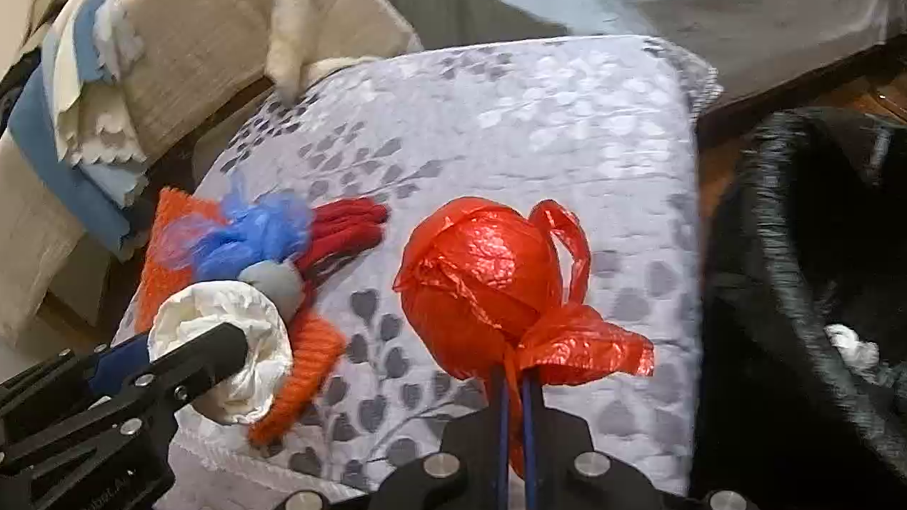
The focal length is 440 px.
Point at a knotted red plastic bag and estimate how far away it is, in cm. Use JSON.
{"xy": [483, 284], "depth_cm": 11.8}
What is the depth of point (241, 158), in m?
0.474
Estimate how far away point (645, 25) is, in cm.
64.4
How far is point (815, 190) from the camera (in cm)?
28.6
